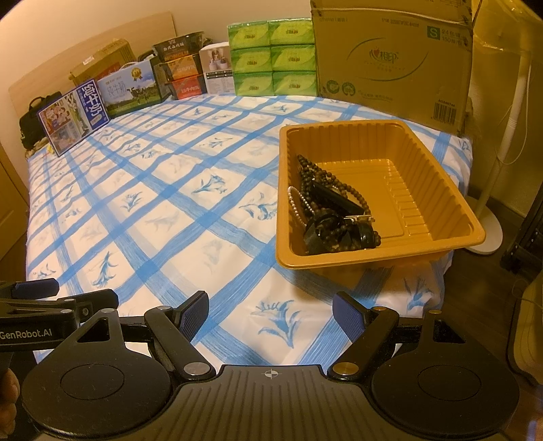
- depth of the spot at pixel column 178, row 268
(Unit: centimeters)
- 29.3 cm
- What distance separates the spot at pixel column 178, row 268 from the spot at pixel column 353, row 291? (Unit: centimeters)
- 20.3 cm
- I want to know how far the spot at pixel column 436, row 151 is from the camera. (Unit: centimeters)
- 39.5 cm
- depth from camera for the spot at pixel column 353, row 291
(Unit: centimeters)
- 24.6 cm
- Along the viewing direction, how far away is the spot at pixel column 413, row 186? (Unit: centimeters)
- 31.7 cm
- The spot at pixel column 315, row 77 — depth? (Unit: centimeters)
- 60.2 cm
